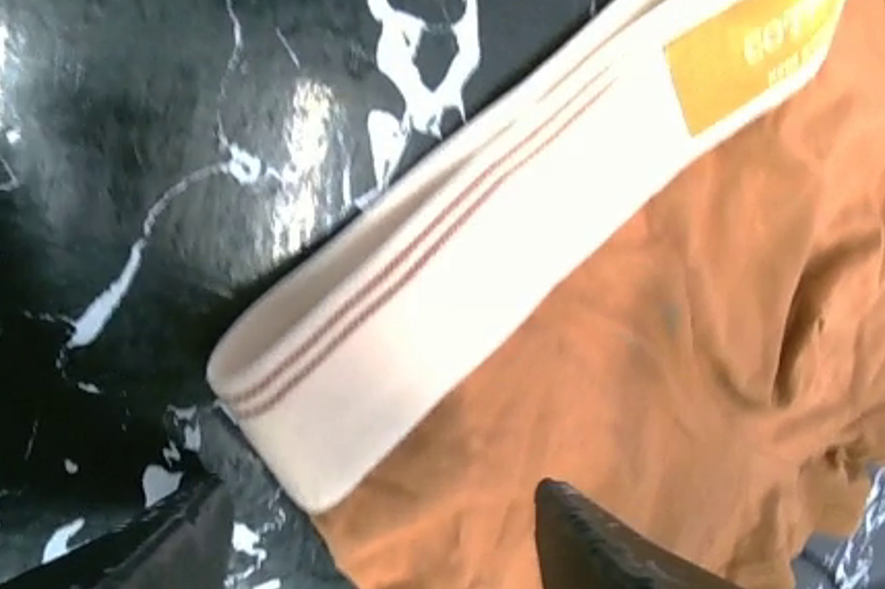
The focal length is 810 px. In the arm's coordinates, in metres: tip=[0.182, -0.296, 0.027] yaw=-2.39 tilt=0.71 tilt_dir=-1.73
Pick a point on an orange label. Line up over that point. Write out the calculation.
Orange label: at (753, 44)
Where the gripper would land: (353, 482)
Error right in the picture ≈ 0.095 m
Error up in the picture ≈ 0.077 m
Picture right, in the arm's axes = (cos(yaw), sin(yaw)) = (cos(-2.39), sin(-2.39)) = (-0.731, -0.683)
Picture up, in the arm's axes = (-sin(yaw), cos(yaw)) = (0.683, -0.731)
Move = error right × picture right + error up × picture up = 0.095 × (-0.731, -0.683) + 0.077 × (0.683, -0.731) = (-0.017, -0.121) m
Goal = tip + move = (0.182, -0.296) + (-0.017, -0.121) = (0.165, -0.417) m
Length of the move = √((-0.017)² + (-0.121)²) = 0.122 m
Lined up before moving (within 0.02 m)? 0.122 ≥ 0.02, so no
